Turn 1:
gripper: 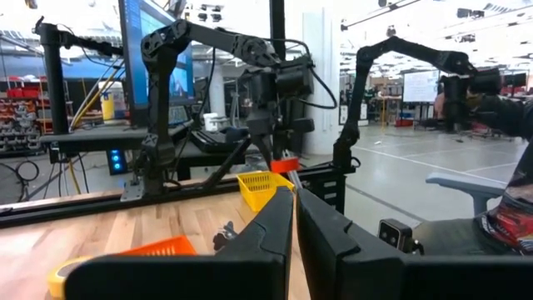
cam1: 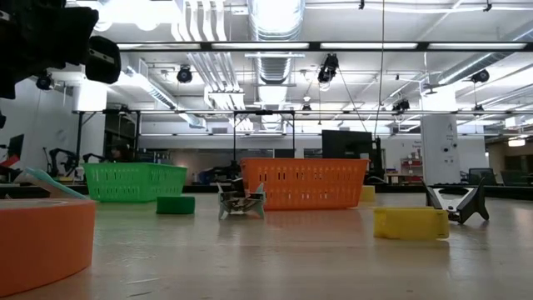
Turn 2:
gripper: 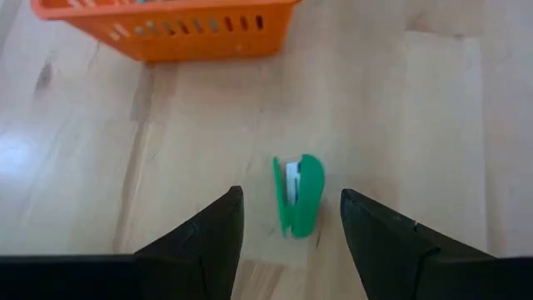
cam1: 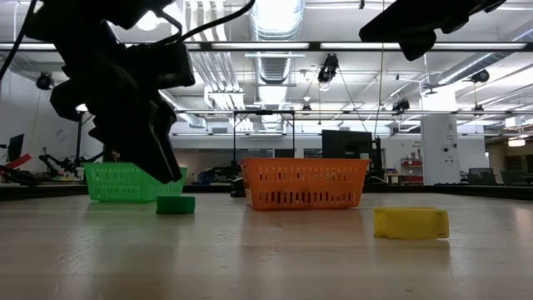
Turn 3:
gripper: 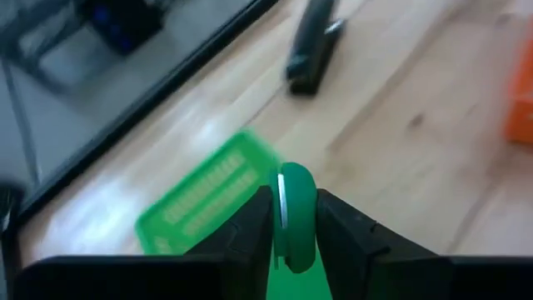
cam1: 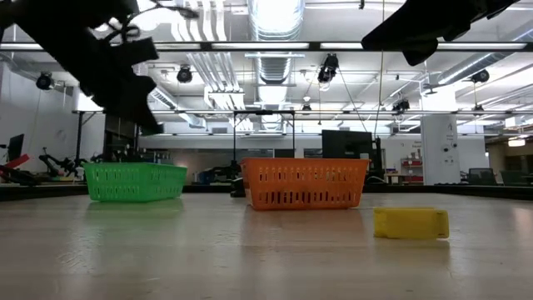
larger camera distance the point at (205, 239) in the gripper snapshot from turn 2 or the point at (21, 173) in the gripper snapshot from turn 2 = the point at (21, 173) in the gripper snapshot from turn 2
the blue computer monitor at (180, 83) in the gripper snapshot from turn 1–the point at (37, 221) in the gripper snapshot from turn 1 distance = 0.704 m
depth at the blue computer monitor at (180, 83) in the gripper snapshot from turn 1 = 1.122 m
